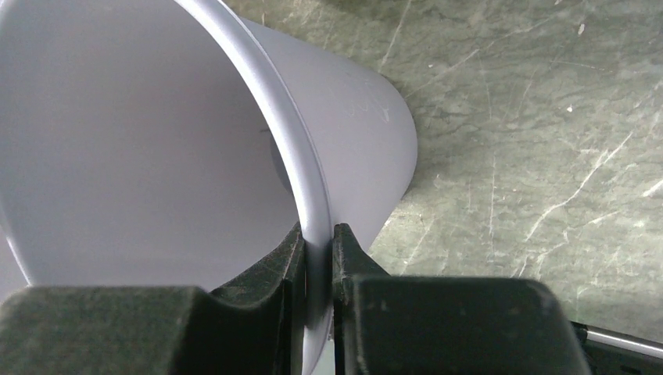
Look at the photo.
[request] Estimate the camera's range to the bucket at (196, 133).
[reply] ~27.2 centimeters
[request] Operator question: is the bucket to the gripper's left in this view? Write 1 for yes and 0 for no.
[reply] 1
